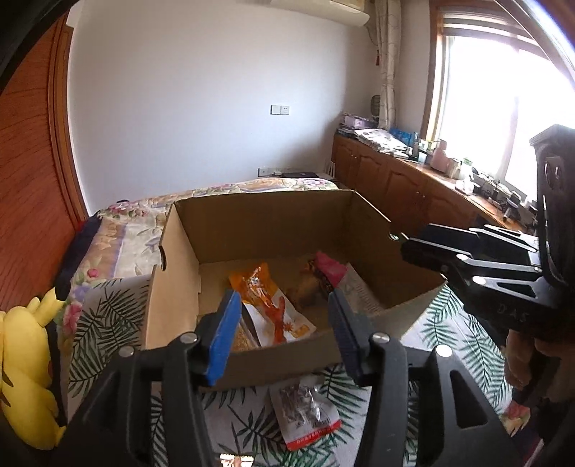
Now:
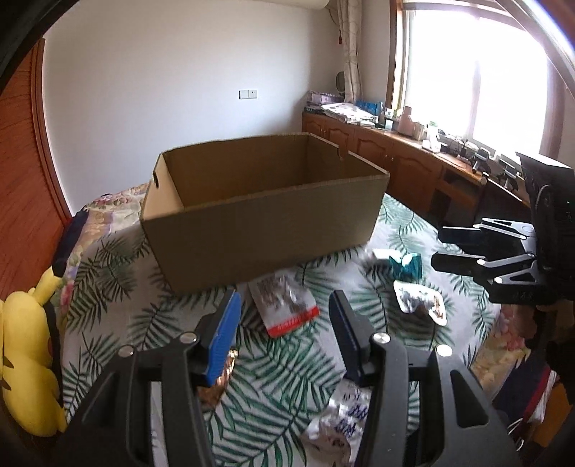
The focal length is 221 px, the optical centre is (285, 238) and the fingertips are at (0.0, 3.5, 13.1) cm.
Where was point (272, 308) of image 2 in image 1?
[293, 424]
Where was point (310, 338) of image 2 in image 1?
[327, 451]
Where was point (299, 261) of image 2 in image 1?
[327, 365]
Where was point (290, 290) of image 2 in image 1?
[315, 406]
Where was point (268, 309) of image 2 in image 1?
[290, 425]
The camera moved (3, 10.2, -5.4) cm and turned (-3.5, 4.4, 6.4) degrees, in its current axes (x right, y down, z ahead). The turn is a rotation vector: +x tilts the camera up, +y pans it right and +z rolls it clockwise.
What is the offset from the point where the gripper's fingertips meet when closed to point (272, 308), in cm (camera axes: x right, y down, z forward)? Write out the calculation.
Same point in image 1: (293, 424)
Lens distortion: too large to triangulate
Depth ≈ 23.1 cm
Right of the camera ≈ -1.5 cm
Down from the camera ≈ 7.5 cm
From the fingertips = (right, down, depth) − fingertips = (-1.5, 7.5, 23.1) − (0.0, 3.5, 13.1) = (-1.5, 4.0, 10.0) cm
Between the fingers? no
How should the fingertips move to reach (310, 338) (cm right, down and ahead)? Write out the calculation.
Same point in image 1: (327, 451)
Lens distortion: too large to triangulate
Depth ≈ 21.8 cm
Right of the camera ≈ 2.6 cm
Down from the camera ≈ 10.7 cm
From the fingertips = (right, down, depth) − fingertips = (2.6, 10.7, 21.8) − (0.0, 3.5, 13.1) = (2.6, 7.2, 8.7) cm
Between the fingers? no
